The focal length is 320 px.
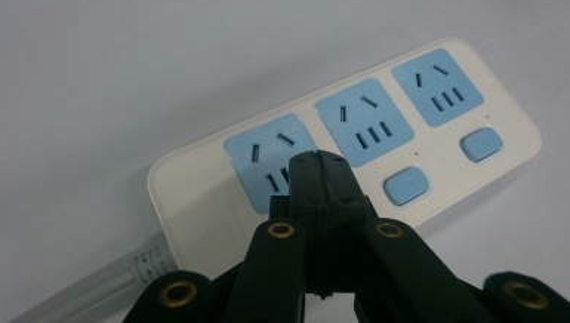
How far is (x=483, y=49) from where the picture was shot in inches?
7.75

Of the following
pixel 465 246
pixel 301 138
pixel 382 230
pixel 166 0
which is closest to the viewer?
pixel 382 230

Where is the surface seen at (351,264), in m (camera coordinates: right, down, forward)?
(0.017, 0.026, 0.080)

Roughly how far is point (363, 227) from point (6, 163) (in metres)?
0.169

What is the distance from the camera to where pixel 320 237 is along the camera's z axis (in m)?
0.079

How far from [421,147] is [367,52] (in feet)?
0.258

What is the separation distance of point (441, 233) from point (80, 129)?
0.186 metres

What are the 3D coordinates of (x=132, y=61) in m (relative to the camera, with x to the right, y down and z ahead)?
(-0.083, -0.055, 0.175)

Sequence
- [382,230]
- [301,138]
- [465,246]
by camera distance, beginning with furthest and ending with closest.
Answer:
[465,246]
[301,138]
[382,230]

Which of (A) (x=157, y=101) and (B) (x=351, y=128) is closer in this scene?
(B) (x=351, y=128)

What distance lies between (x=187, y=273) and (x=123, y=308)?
0.326 ft

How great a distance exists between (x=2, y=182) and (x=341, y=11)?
20.2cm

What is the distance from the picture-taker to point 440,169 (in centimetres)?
13.5

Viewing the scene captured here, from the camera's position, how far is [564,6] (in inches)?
8.43

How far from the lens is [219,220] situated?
4.75 inches

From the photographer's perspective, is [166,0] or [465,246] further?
[166,0]

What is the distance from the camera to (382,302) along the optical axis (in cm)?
6.3

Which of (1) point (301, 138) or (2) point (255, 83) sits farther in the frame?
(2) point (255, 83)

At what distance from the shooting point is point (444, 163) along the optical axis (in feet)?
0.446

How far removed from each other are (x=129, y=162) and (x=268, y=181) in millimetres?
76

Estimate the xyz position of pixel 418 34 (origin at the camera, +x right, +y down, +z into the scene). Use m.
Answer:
(0.082, -0.078, 0.196)

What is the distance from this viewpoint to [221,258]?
0.116m

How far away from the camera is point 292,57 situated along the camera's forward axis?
7.23 inches
